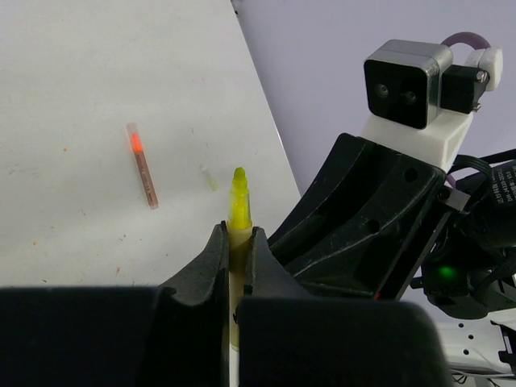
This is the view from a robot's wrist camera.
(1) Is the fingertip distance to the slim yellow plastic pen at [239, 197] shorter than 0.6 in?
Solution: Nope.
